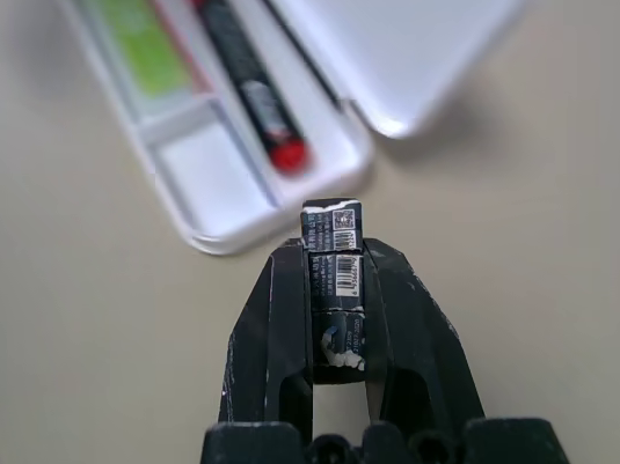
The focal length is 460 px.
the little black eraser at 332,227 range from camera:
0.11 m
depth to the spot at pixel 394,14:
0.17 m
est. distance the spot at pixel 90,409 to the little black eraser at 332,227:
0.12 m
